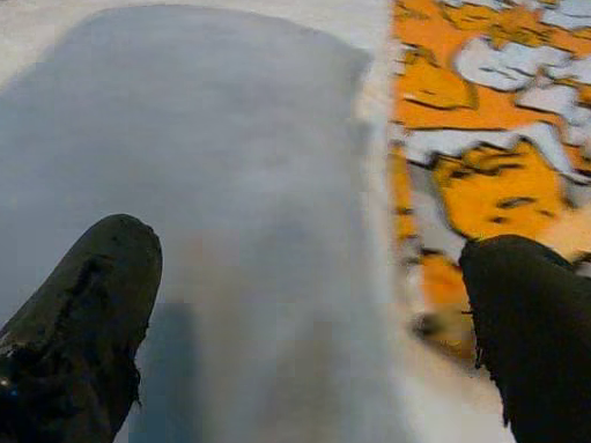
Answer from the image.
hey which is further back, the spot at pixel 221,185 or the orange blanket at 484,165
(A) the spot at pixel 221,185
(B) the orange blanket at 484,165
B
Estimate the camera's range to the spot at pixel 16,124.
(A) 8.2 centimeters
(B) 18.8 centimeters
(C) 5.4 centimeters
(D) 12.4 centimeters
B
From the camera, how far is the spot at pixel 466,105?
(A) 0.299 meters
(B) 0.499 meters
B
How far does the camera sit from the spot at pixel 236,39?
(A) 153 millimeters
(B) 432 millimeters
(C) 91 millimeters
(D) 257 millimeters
D
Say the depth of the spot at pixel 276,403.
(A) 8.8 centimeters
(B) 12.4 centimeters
B
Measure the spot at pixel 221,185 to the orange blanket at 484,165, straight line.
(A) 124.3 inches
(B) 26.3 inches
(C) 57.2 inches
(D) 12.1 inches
D
